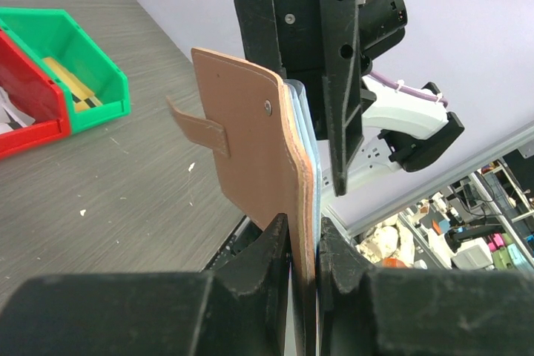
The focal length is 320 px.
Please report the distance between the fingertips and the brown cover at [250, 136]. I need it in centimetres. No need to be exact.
5 cm.
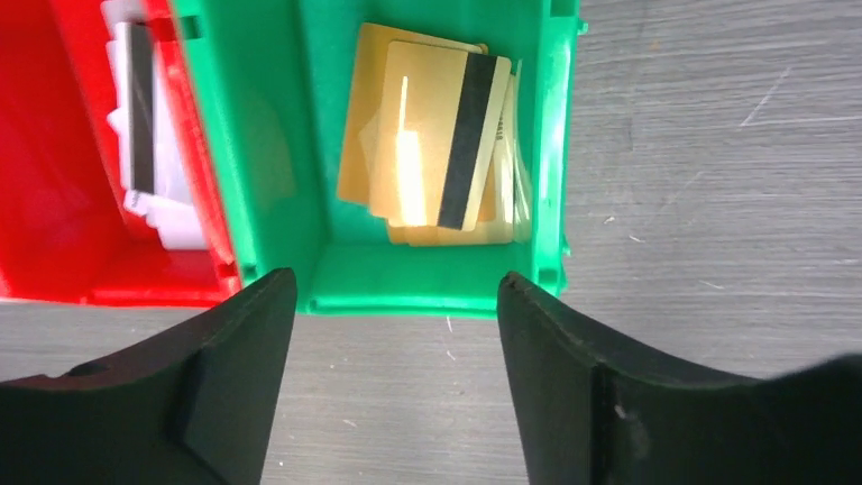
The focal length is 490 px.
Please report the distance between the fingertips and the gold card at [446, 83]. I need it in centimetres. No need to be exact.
10 cm.
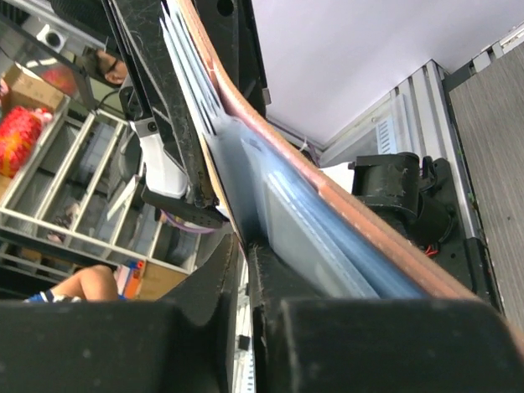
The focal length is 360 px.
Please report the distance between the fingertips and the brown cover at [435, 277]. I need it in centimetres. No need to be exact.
9 cm.
